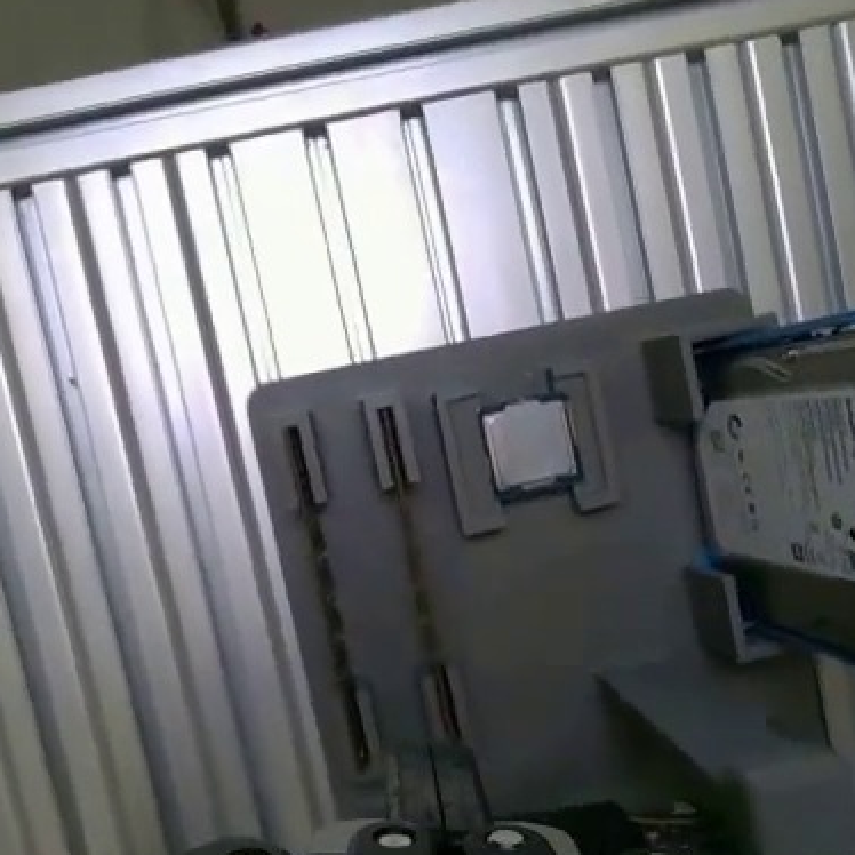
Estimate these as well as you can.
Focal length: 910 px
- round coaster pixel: Not in view
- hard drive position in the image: (833, 520)
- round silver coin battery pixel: Can't see any round silver coin battery
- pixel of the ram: (417, 588)
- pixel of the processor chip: (526, 444)
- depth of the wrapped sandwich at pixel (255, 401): Not in view
